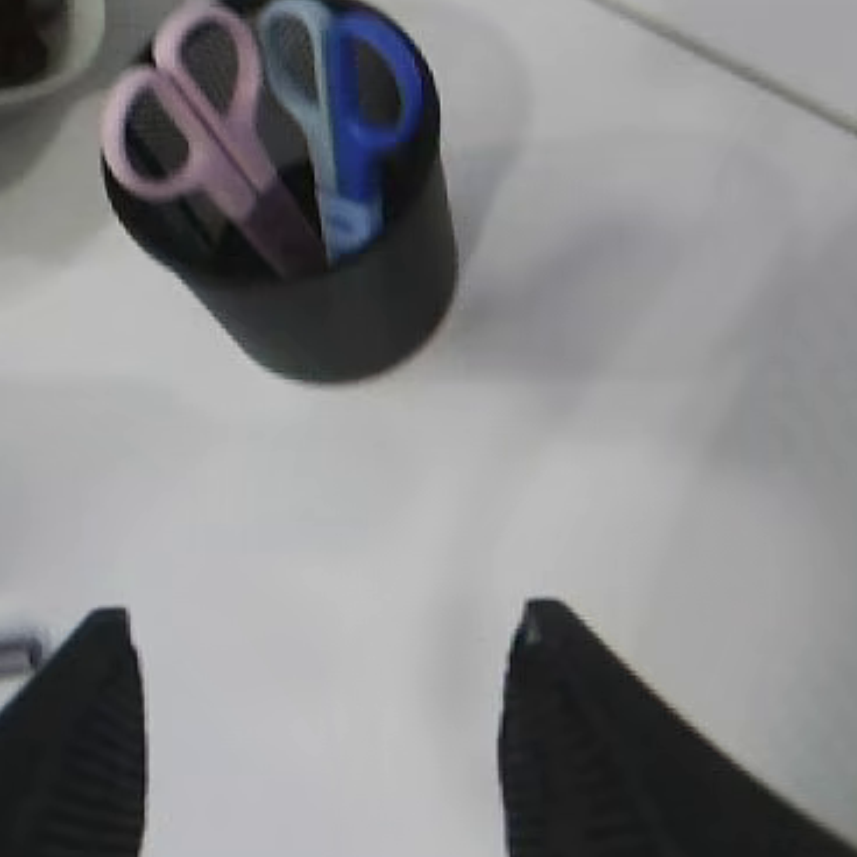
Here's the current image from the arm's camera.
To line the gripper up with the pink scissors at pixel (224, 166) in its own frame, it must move 0.4 inches up.
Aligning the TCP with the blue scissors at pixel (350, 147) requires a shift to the right.
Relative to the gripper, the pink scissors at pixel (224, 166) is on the left.
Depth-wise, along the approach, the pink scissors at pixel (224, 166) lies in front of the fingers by 6.8 inches.
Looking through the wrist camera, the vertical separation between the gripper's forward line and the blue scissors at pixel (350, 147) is 0.5 inches up.
